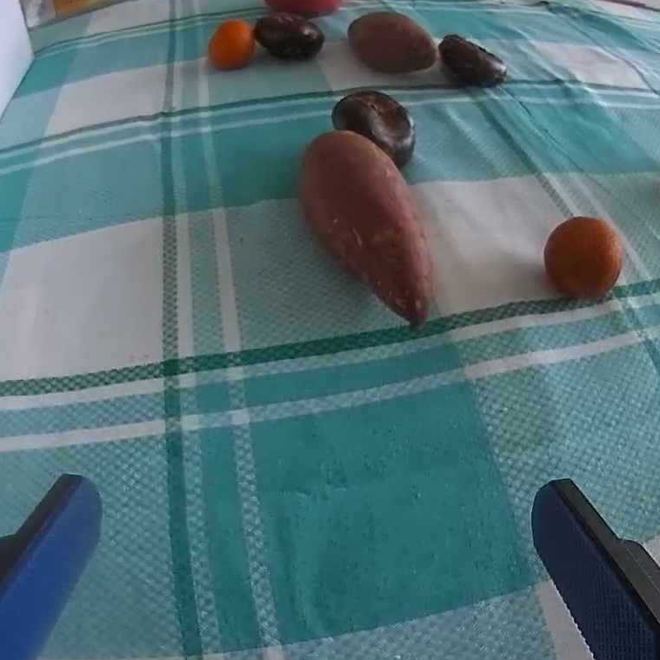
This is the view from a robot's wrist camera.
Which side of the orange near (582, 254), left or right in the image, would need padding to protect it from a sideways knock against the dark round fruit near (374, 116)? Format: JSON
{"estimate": "left"}

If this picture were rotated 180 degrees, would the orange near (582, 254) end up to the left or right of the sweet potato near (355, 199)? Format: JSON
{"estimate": "left"}

